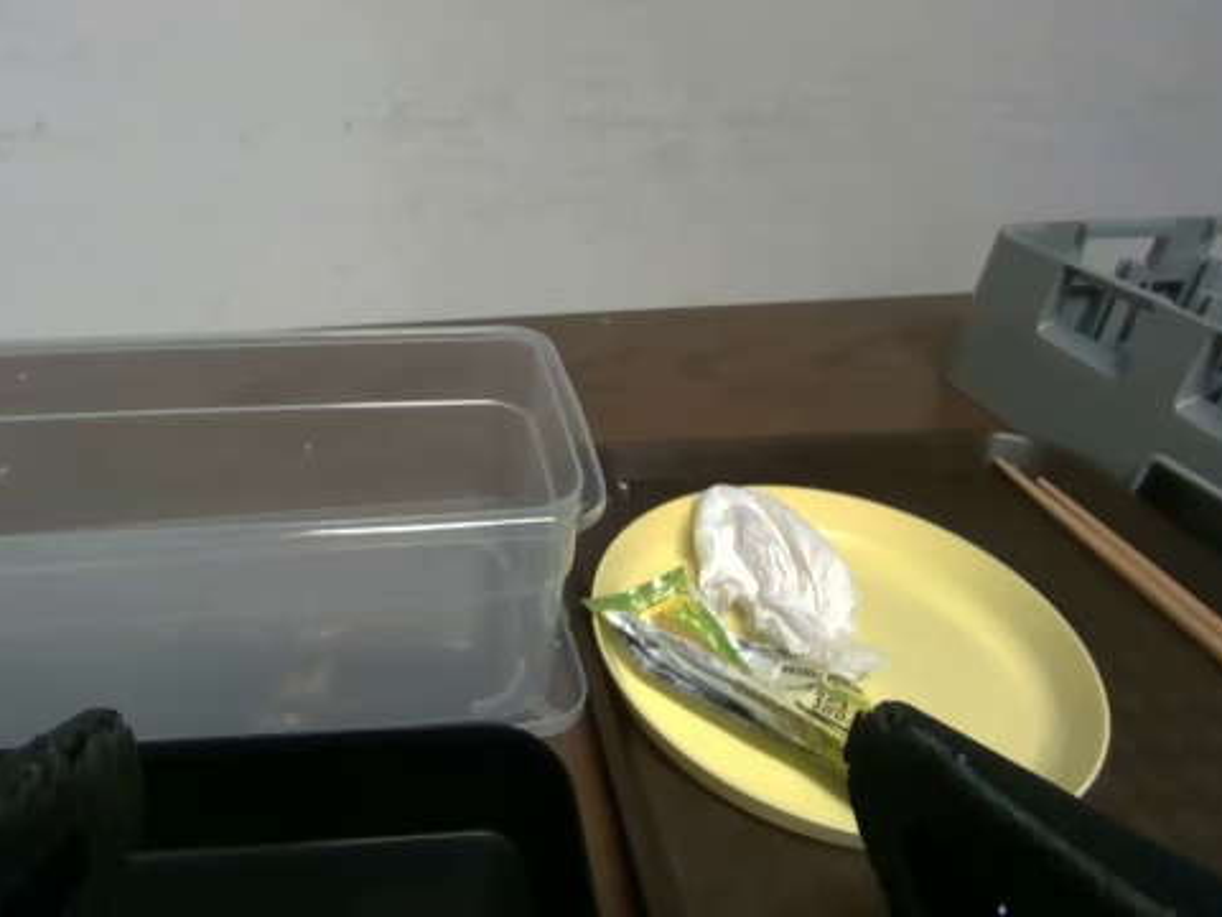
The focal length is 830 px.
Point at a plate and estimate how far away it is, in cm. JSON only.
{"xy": [989, 663], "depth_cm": 32.2}
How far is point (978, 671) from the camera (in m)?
0.318
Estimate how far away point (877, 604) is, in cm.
35.0
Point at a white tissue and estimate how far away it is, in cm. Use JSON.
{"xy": [775, 576], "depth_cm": 33.4}
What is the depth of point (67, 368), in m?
0.332
